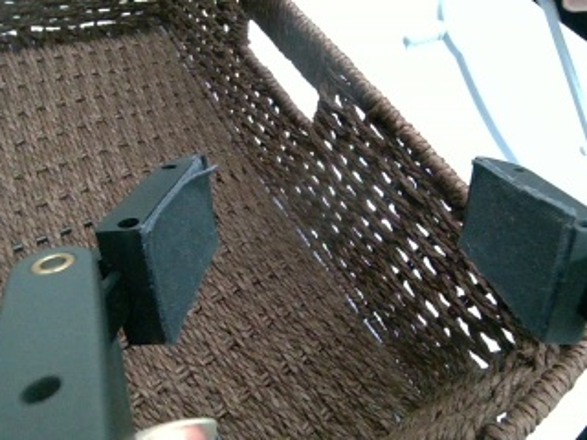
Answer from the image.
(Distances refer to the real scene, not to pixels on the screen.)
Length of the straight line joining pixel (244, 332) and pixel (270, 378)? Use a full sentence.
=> A straight line from pixel (244, 332) to pixel (270, 378) would be 2.8 cm long.
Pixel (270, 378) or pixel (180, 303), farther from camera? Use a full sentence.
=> Of pixel (270, 378) and pixel (180, 303), the one with the larger depth is pixel (270, 378).
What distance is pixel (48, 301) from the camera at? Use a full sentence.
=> In camera coordinates, pixel (48, 301) has a depth of 6.7 cm.
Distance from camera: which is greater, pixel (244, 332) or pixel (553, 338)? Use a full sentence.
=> In terms of distance to the camera, between pixel (244, 332) and pixel (553, 338) the larger belongs to pixel (244, 332).
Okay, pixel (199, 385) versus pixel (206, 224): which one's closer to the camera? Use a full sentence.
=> Of pixel (199, 385) and pixel (206, 224), nearest the camera position is pixel (206, 224).
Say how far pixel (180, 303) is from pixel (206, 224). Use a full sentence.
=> The distance from pixel (180, 303) to pixel (206, 224) is 2.5 cm.
